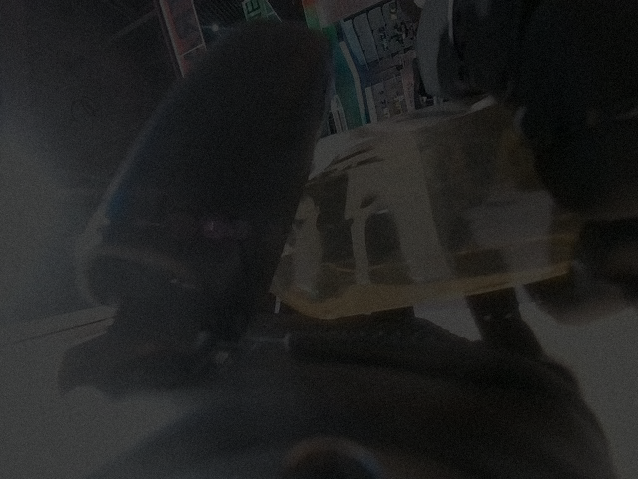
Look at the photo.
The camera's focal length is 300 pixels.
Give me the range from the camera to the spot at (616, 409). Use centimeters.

18.8 cm

